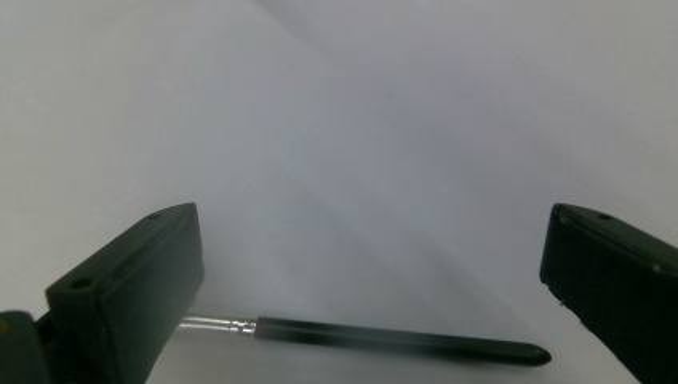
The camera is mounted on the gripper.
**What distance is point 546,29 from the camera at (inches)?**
Around 6.9 inches.

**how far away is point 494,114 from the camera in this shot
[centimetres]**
Around 15.7 centimetres.

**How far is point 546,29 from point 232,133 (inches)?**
Around 6.5 inches.

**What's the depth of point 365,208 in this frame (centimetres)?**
Around 14.0 centimetres.

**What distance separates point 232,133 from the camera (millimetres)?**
Around 151 millimetres.

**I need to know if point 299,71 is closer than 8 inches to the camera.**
Yes.

